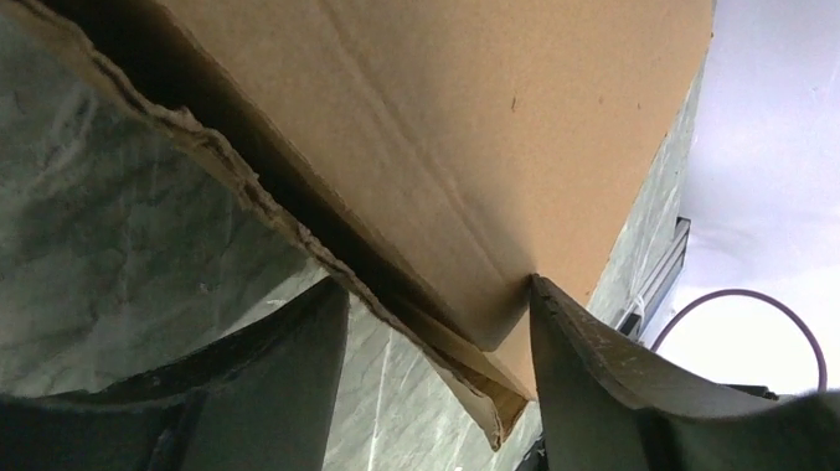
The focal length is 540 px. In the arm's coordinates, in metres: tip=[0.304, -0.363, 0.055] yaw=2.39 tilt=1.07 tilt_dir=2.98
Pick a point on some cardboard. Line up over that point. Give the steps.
Cardboard: at (433, 70)
Where the gripper would land: (438, 284)
Error right in the image ~ -0.028 m
Error up in the image ~ 0.061 m
Image right, in the arm's axes = (cos(yaw), sin(yaw)) = (cos(2.39), sin(2.39)) = (-0.731, 0.683)
Image up, in the arm's axes = (-sin(yaw), cos(yaw)) = (-0.683, -0.731)
Move = error right * image right + error up * image up = -0.028 * (-0.731, 0.683) + 0.061 * (-0.683, -0.731) = (-0.021, -0.064) m
New position = tip + move = (0.304, -0.363) + (-0.021, -0.064) = (0.283, -0.427) m
Distance to move = sqrt((-0.021)**2 + (-0.064)**2) = 0.067 m
Lined up before moving (within 0.02 m)? 0.067 >= 0.02, so no
